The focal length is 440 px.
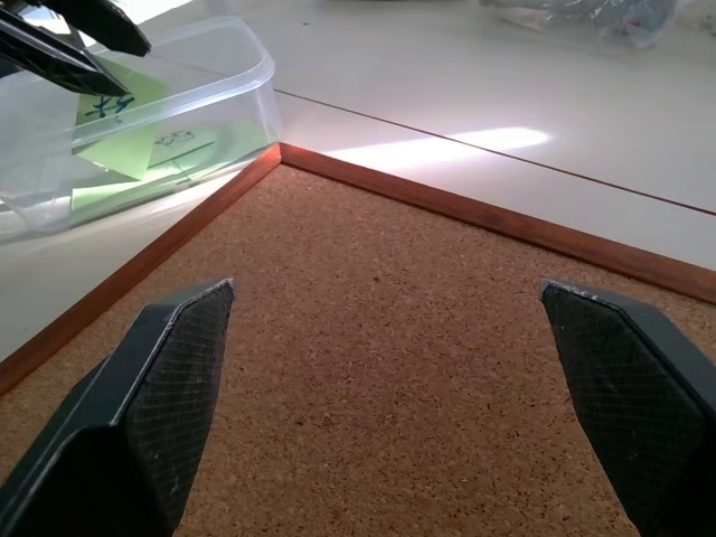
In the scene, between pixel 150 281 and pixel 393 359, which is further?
pixel 150 281

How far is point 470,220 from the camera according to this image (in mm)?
238

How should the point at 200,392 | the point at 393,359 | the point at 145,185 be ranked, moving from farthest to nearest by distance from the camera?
the point at 145,185 > the point at 393,359 > the point at 200,392

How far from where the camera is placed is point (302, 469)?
0.164m

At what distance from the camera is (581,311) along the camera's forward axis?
8.4 cm

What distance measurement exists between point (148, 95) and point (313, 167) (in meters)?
0.109

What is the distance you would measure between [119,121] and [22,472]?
25.8cm

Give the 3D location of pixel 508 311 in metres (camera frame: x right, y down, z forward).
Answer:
(0.068, 0.019, 0.194)

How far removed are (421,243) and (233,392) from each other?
0.118m

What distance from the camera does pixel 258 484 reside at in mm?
163

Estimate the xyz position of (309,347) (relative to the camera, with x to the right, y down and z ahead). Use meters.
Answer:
(-0.020, 0.035, 0.200)

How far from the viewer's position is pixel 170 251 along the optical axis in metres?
0.255

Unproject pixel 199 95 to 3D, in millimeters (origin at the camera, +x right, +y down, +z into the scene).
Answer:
(-89, -101, 255)

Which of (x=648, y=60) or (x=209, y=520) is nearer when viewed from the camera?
(x=209, y=520)

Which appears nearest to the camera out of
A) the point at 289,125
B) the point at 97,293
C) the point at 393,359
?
the point at 393,359

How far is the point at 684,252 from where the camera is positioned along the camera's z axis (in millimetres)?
207

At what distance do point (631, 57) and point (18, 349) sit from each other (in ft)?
1.458

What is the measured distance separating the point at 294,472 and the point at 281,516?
0.60 inches

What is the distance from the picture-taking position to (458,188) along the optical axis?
26.8cm

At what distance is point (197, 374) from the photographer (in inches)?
3.02

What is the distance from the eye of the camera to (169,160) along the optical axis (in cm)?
29.7

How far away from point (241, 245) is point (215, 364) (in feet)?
0.577

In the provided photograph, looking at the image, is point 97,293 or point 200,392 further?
point 97,293
